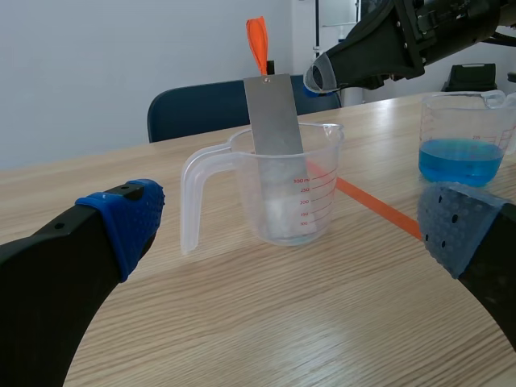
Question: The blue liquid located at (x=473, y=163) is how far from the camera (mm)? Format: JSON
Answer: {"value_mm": 312}

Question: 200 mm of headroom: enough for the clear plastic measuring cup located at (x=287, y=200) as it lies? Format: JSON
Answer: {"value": true}

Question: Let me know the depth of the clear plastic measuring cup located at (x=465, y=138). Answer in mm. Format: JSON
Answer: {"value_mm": 302}

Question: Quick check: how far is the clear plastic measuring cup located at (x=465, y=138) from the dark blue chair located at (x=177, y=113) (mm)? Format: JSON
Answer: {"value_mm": 546}

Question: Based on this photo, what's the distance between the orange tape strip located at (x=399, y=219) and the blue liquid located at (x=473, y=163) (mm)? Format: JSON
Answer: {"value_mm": 102}

